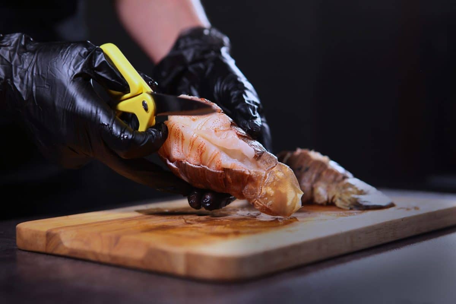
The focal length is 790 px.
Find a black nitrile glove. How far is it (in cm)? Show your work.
Pixel: (214, 84)
Edge pixels: (193, 29), (233, 199)
Size in pixels = √((233 − 193)² + (199 − 29)²) = 175 px
Actual size ≈ 21.0 cm
Distance = focal length × actual size ÷ size in pixels = 790 × 21.0 ÷ 175 = 94.8 cm
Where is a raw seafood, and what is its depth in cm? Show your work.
Pixel: (229, 162)
Edge pixels: (165, 121), (300, 202)
Size in pixels = √((300 − 165)² + (202 − 121)²) = 157 px
Actual size ≈ 15.5 cm
Distance = focal length × actual size ÷ size in pixels = 790 × 15.5 ÷ 157 = 78.0 cm
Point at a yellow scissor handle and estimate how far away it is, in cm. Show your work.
Pixel: (136, 89)
Edge pixels: (110, 43), (149, 126)
Size in pixels = √((149 − 110)² + (126 − 43)²) = 92 px
Actual size ≈ 8.9 cm
Distance = focal length × actual size ÷ size in pixels = 790 × 8.9 ÷ 92 = 76.4 cm
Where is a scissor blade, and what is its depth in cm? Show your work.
Pixel: (179, 105)
Edge pixels: (153, 100), (215, 110)
Size in pixels = √((215 − 153)² + (110 − 100)²) = 63 px
Actual size ≈ 5.9 cm
Distance = focal length × actual size ÷ size in pixels = 790 × 5.9 ÷ 63 = 74.0 cm
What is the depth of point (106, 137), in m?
0.751
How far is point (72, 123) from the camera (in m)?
0.772
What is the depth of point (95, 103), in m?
0.757
